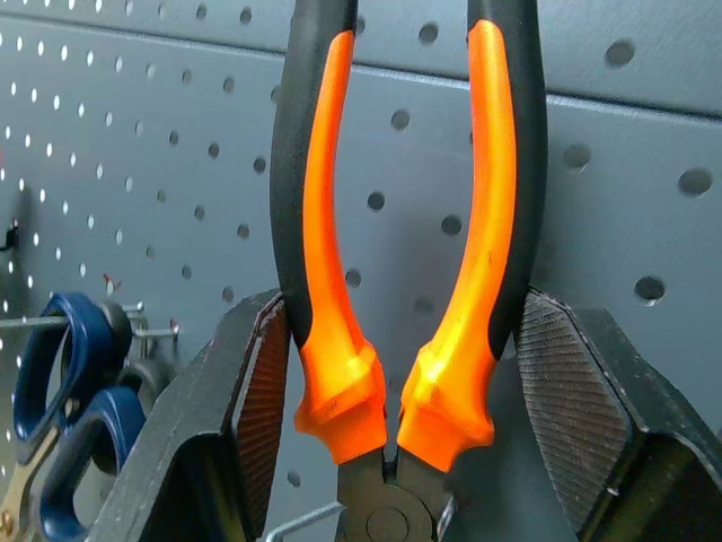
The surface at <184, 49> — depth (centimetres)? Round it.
18 centimetres
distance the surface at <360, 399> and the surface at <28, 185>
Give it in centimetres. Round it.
25 centimetres
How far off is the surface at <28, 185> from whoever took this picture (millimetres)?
242 millimetres
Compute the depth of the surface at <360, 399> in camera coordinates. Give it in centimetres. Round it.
8 centimetres
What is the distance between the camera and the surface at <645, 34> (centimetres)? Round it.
10 centimetres
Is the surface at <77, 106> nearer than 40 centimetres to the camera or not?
yes
